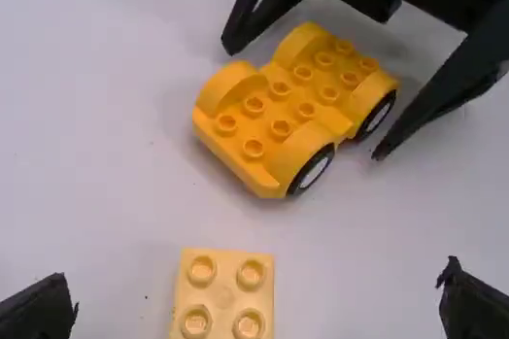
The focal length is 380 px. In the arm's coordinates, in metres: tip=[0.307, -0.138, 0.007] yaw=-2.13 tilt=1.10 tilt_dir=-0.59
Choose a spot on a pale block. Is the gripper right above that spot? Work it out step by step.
Pale block: at (221, 317)
Going straight down, the gripper lands at: (251, 319)
Gap right in the image ≈ -0.010 m
Gap up in the image ≈ 0.001 m
Image right, in the arm's axes = (cos(yaw), sin(yaw)) = (cos(-2.13), sin(-2.13)) = (-0.531, -0.848)
Image up, in the arm's axes = (-sin(yaw), cos(yaw)) = (0.848, -0.531)
Move = gap right × image right + gap up × image up = -0.010 × (-0.531, -0.848) + 0.001 × (0.848, -0.531) = (0.006, 0.008) m
New position = tip + move = (0.307, -0.138) + (0.006, 0.008) = (0.313, -0.130) m
Distance to move = √(0.006² + 0.008²) = 0.010 m
Lined up (within 0.02 m)? 0.010 < 0.02, so yes
